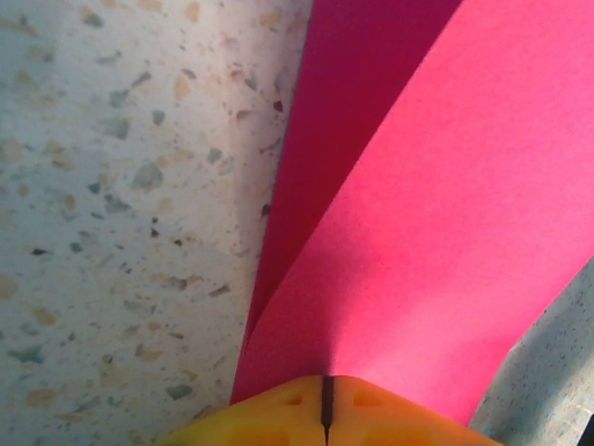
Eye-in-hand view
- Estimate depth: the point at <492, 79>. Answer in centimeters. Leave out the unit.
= 7.2
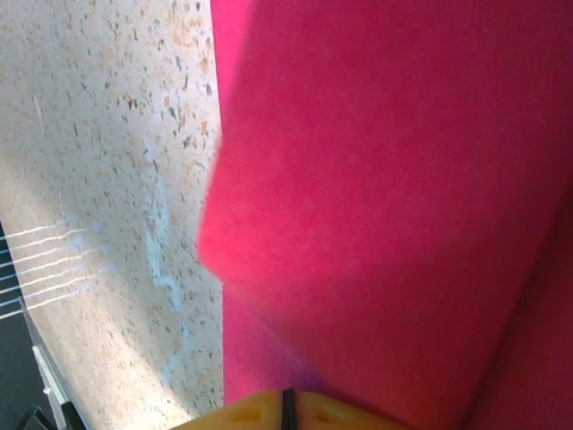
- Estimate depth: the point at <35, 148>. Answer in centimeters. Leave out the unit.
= 25.2
